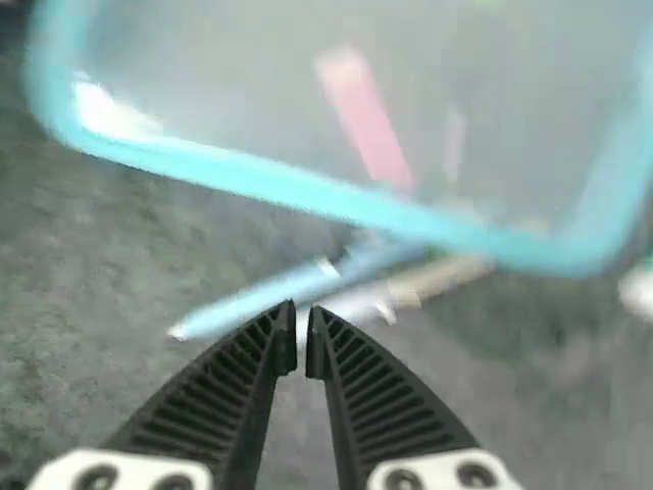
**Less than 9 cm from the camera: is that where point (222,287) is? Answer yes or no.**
no

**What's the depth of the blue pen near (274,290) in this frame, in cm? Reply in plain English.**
From where the picture was taken, the blue pen near (274,290) is about 19.9 cm away.

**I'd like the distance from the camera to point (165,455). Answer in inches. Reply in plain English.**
The depth of point (165,455) is 3.1 in.

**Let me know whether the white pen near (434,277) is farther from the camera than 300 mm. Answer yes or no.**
no

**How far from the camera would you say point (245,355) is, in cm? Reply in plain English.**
The range from the camera to point (245,355) is 10.7 cm.

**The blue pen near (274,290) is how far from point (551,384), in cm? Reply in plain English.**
A string stretched from point (551,384) to the blue pen near (274,290) would measure 13.6 cm.

